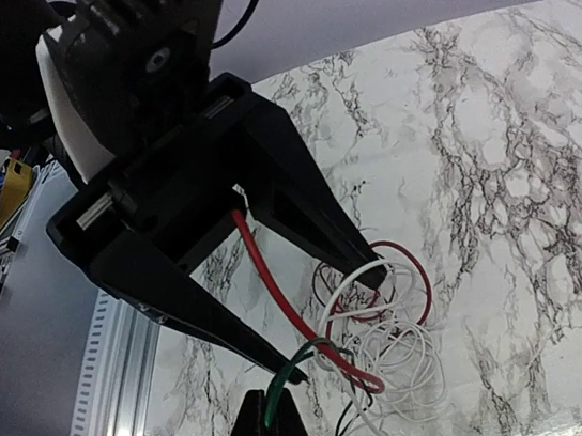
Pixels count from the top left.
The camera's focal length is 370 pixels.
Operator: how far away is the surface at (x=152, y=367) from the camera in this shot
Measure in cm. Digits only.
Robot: 34
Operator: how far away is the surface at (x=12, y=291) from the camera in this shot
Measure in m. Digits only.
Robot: 0.56
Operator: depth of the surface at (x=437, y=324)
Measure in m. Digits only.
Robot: 0.25
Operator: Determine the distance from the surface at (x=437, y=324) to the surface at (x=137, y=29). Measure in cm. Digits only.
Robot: 26
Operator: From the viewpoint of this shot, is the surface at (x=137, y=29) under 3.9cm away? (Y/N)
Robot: N
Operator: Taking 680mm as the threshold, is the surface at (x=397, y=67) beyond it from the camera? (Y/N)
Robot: N
